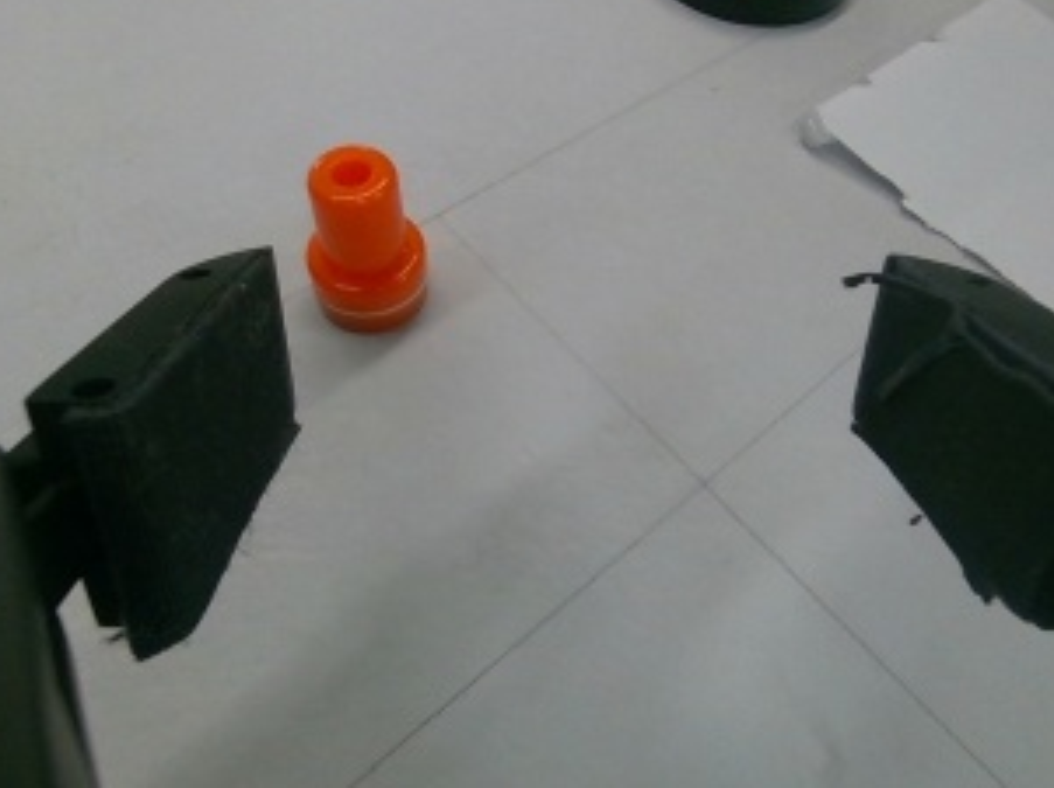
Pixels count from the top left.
1. From this photo, how wide is the orange knob (m)? Use a full sentence.
The width across the orange knob works out to 0.024 m.
2. Okay, and how long is the orange knob (m)? Use a full sentence.
The estimated length of the orange knob is 0.038 m.
3. Report the depth value at the orange knob. Answer in m. Use a full sentence.
Seen from the camera, the orange knob lies at a depth of 0.151 m.
